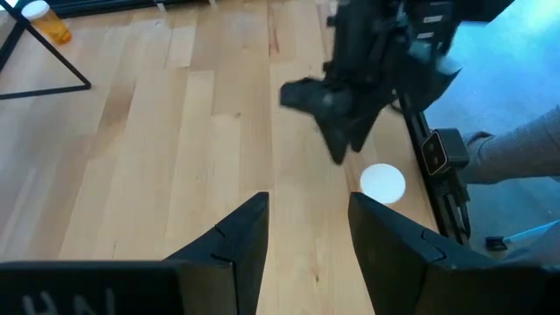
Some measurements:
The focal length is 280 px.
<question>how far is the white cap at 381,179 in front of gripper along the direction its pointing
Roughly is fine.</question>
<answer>9 in</answer>
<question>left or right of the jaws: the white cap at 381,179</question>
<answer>Right</answer>
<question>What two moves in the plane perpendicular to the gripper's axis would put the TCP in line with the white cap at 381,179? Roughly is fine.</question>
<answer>Right by 5 in, down by 4 in</answer>
